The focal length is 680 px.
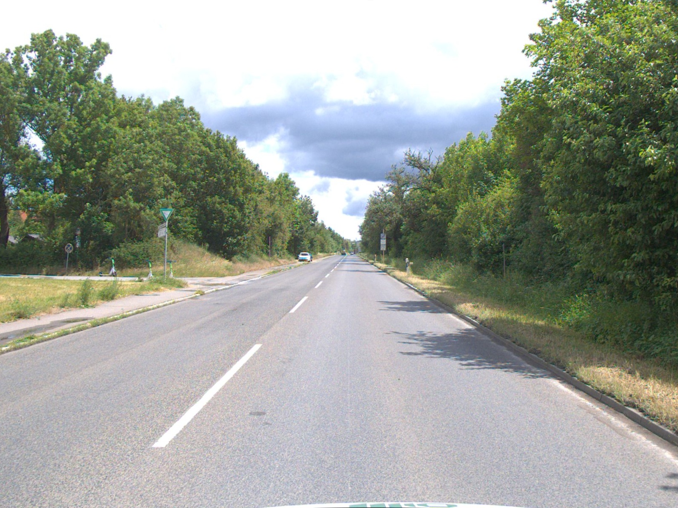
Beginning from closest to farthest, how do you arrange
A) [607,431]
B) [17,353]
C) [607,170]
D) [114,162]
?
[607,431]
[607,170]
[17,353]
[114,162]

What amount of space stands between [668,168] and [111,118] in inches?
1840

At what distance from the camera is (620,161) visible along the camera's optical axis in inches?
414

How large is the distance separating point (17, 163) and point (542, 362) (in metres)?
46.8

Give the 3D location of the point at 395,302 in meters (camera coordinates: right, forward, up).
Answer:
(1.75, 20.98, -1.43)

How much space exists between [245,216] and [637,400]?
50.4 m

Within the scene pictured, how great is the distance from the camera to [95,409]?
23.4 ft

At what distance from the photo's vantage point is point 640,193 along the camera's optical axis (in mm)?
10325

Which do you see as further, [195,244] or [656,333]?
[195,244]

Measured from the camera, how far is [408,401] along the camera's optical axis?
7049 millimetres

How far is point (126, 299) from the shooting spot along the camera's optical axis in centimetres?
2364

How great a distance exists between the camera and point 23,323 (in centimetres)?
1613

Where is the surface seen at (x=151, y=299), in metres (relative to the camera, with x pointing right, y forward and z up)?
(-6.51, 24.09, -1.51)

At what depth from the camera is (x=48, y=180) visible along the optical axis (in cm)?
4646

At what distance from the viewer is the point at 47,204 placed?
146ft

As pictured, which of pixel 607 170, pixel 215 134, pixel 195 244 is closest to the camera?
pixel 607 170

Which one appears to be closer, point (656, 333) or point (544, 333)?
point (656, 333)

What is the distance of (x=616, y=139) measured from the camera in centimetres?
1009

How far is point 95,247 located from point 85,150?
251 inches

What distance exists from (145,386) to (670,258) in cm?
797

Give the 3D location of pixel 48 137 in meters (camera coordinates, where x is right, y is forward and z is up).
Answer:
(-20.52, 49.31, 7.87)

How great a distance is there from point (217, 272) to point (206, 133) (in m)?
13.9
